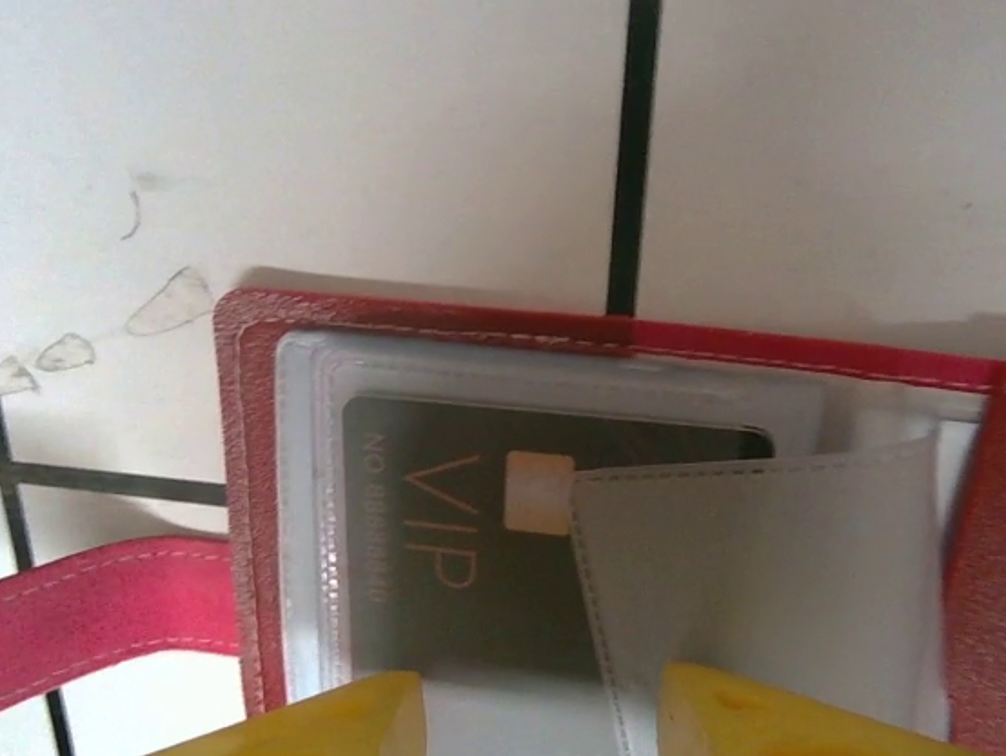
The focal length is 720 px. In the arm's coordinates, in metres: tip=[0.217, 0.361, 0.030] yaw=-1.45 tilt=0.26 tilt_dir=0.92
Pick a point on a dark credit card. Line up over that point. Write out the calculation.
Dark credit card: pixel (434, 526)
Where the gripper would land: (548, 680)
Offset right in the image ≈ -0.014 m
Offset up in the image ≈ 0.022 m
Image right, in the arm's axes = (cos(yaw), sin(yaw)) = (cos(-1.45), sin(-1.45)) = (0.121, -0.993)
Image up, in the arm's axes = (-sin(yaw), cos(yaw)) = (0.993, 0.121)
Move = offset right × image right + offset up × image up = -0.014 × (0.121, -0.993) + 0.022 × (0.993, 0.121) = (0.020, 0.017) m
Target = tip + move = (0.217, 0.361) + (0.020, 0.017) = (0.237, 0.378) m
Length of the move = √(0.020² + 0.017²) = 0.026 m
Lined up before moving (within 0.02 m)? 0.026 ≥ 0.02, so no
